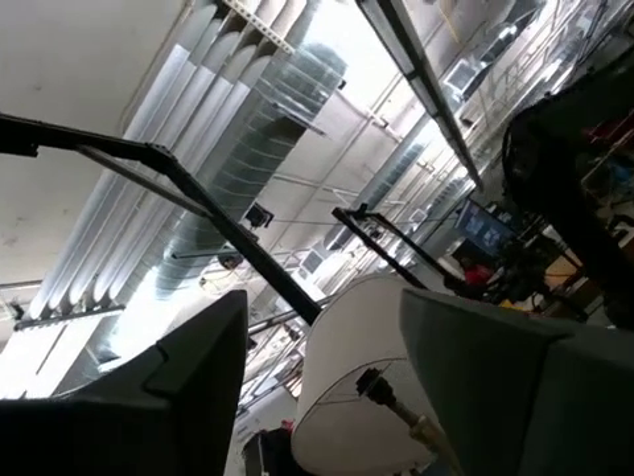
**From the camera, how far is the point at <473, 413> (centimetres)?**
7.6 cm

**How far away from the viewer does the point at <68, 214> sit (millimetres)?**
2476 mm

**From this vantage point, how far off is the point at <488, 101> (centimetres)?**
522.1 cm

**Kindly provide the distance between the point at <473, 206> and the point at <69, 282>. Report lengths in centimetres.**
297.4 cm

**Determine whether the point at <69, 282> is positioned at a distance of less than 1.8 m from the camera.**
Nope

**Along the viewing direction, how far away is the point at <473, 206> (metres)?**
3.556 m

